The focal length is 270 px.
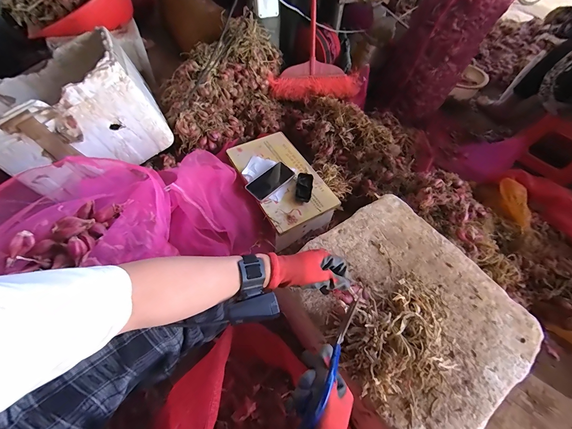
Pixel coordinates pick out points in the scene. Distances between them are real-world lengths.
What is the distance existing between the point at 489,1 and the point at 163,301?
146.9cm

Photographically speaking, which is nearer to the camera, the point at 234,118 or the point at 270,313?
the point at 270,313

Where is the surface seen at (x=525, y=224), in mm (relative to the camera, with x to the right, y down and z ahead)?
(814, 35, 909)

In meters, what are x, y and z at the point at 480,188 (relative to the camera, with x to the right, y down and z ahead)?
(0.807, -0.106, 1.110)

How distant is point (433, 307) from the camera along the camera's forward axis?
1.585ft

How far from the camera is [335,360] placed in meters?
0.369

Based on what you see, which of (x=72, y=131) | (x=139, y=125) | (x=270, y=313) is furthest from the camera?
(x=139, y=125)

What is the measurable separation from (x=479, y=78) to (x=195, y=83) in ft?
5.303

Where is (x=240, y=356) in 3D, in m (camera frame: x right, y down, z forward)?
(-0.115, 0.356, 0.670)

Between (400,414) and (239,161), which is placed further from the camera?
(239,161)

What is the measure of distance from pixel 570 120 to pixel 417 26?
73.3 cm

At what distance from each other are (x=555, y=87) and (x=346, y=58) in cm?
85.4

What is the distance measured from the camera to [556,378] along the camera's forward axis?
0.803 meters

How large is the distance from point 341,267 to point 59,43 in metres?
1.395

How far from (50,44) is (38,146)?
2.129 feet

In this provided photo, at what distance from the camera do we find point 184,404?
1.740ft

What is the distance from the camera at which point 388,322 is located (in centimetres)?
43.6

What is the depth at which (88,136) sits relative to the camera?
2.552ft

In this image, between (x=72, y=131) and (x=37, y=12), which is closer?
(x=72, y=131)

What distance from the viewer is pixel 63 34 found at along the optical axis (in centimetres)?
107.2

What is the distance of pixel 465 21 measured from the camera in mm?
1066

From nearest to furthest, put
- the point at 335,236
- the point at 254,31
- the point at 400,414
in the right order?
the point at 400,414
the point at 335,236
the point at 254,31

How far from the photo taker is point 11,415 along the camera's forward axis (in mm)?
299
